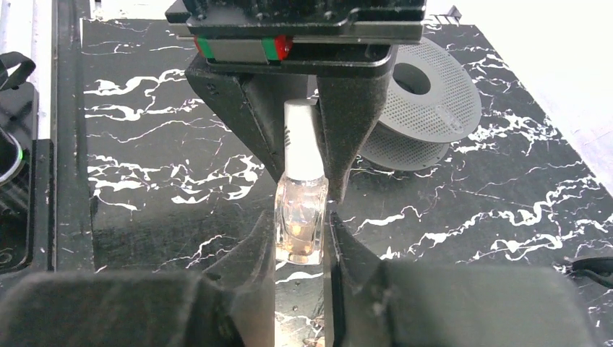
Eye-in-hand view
The polish bottle at (300, 220): how wide (centimeters)? Roughly is fine. about 2cm
Longest side of the polish bottle at (300, 220) — how long (centimeters)? Roughly is fine. about 7cm
distance camera the polish bottle at (300, 220)
(in centimeters) Roughly is fine. about 13cm
